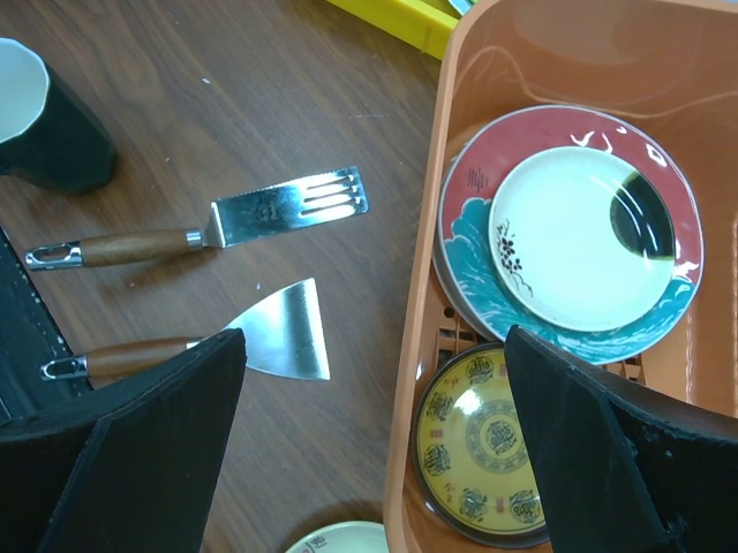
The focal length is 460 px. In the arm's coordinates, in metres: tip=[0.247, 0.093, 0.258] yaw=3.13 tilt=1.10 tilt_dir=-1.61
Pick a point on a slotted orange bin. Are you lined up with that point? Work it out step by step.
Slotted orange bin: pixel (654, 63)
Where the gripper would land if it went straight down: (362, 369)
Error right in the picture: about 0.208 m
Error up in the picture: about 0.210 m
Picture right, in the arm's axes = (cos(yaw), sin(yaw)) = (cos(3.13), sin(3.13)) = (-1.000, 0.012)
Picture up, in the arm's axes = (-sin(yaw), cos(yaw)) = (-0.012, -1.000)
Move = error right * picture right + error up * picture up = 0.208 * (-1.000, 0.012) + 0.210 * (-0.012, -1.000) = (-0.211, -0.208) m
New position = tip + move = (0.247, 0.093) + (-0.211, -0.208) = (0.036, -0.115) m
Length of the move = sqrt((-0.211)^2 + (-0.208)^2) = 0.296 m
Lined up (within 0.02 m)? 0.296 >= 0.02, so no
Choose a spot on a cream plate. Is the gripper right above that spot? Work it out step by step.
Cream plate: pixel (582, 229)
Where the gripper would land if it went straight down: (362, 369)
Error right in the picture: about 0.178 m
Error up in the picture: about 0.109 m
Picture right, in the arm's axes = (cos(yaw), sin(yaw)) = (cos(3.13), sin(3.13)) = (-1.000, 0.012)
Picture up, in the arm's axes = (-sin(yaw), cos(yaw)) = (-0.012, -1.000)
Move = error right * picture right + error up * picture up = 0.178 * (-1.000, 0.012) + 0.109 * (-0.012, -1.000) = (-0.179, -0.107) m
New position = tip + move = (0.247, 0.093) + (-0.179, -0.107) = (0.068, -0.014) m
Length of the move = sqrt((-0.179)^2 + (-0.107)^2) = 0.209 m
Lined up (within 0.02 m)? 0.209 >= 0.02, so no
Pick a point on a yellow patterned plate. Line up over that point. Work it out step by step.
Yellow patterned plate: pixel (469, 454)
Where the gripper would land if it went straight down: (362, 369)
Error right in the picture: about 0.082 m
Error up in the picture: about -0.066 m
Picture right, in the arm's axes = (cos(yaw), sin(yaw)) = (cos(3.13), sin(3.13)) = (-1.000, 0.012)
Picture up, in the arm's axes = (-sin(yaw), cos(yaw)) = (-0.012, -1.000)
Move = error right * picture right + error up * picture up = 0.082 * (-1.000, 0.012) + (-0.066) * (-0.012, -1.000) = (-0.081, 0.067) m
New position = tip + move = (0.247, 0.093) + (-0.081, 0.067) = (0.166, 0.160) m
Length of the move = sqrt((-0.081)^2 + 0.067^2) = 0.105 m
Lined up before the move (within 0.02 m)? 0.105 >= 0.02, so no
